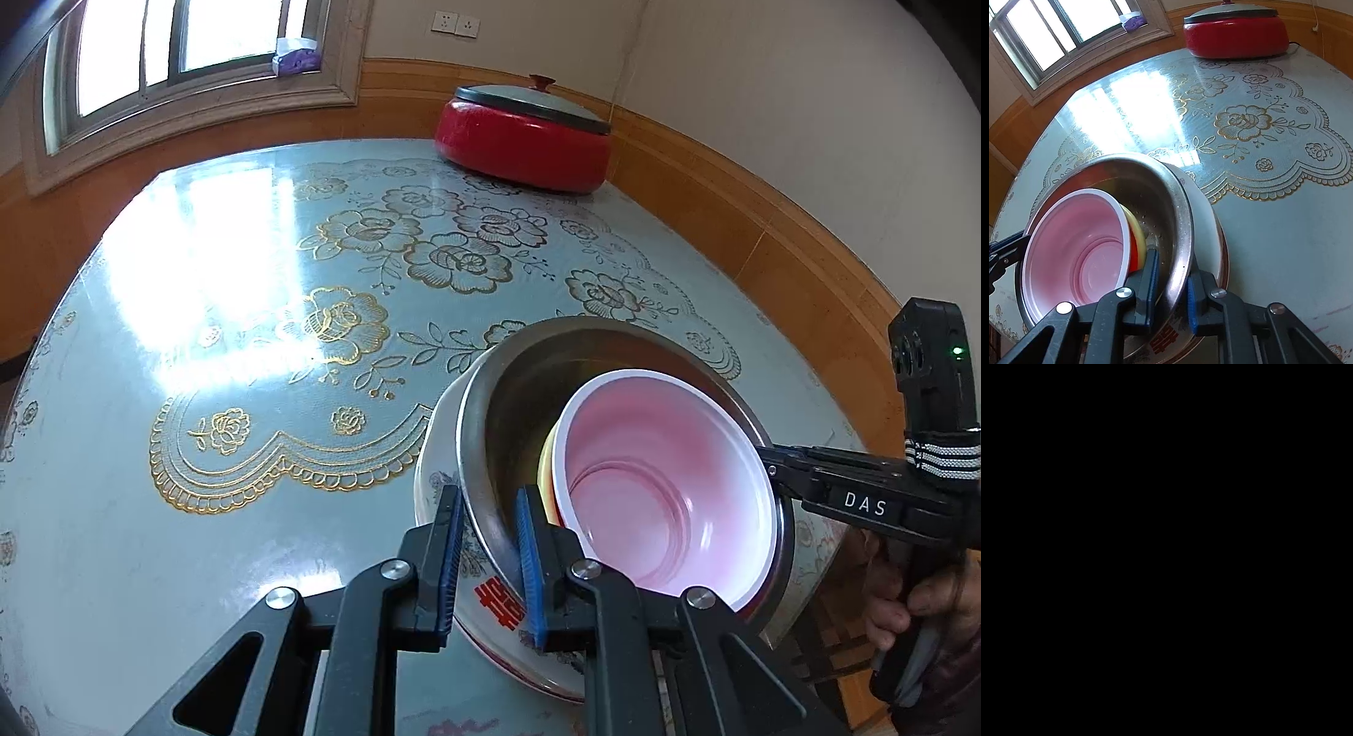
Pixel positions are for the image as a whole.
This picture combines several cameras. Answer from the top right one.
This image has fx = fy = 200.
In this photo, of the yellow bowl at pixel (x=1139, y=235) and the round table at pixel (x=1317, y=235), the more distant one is the round table.
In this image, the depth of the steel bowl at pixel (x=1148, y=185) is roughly 145 millimeters.
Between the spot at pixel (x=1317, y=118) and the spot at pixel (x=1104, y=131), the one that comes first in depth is the spot at pixel (x=1317, y=118).
